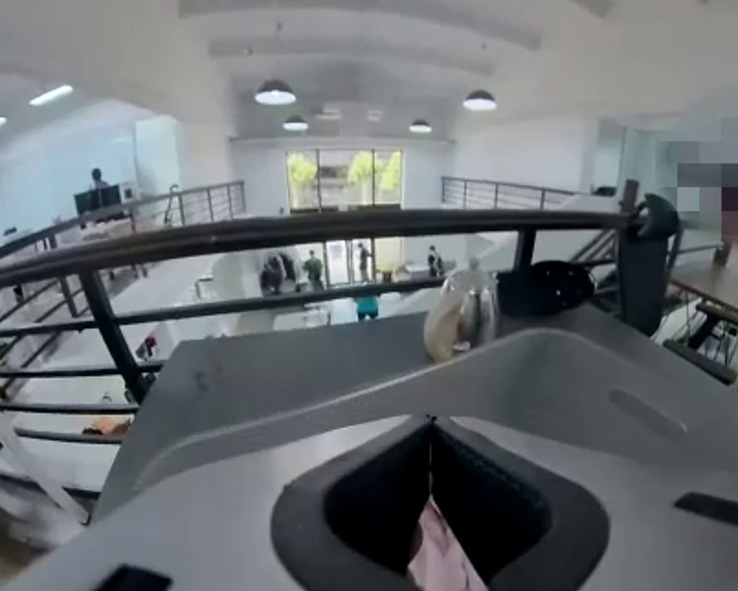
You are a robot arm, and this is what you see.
1. Tell me how far into the scene the black railing near 296,237 sits, measured from the camera. [meters] Number only.
0.73
2. Tell me how far into the scene the point at 406,30 sits, measured from the camera. [meters] Number only.
3.35
3. Tell me how far into the scene the point at 577,123 sits, measured from the camera. [meters] Number only.
3.19
4. Tell me how far into the scene the point at 296,390 sits, measured from the camera. [meters] Number only.
0.52
5. Tell me how far into the scene the point at 536,122 sits, measured from the camera. [meters] Number only.
3.93
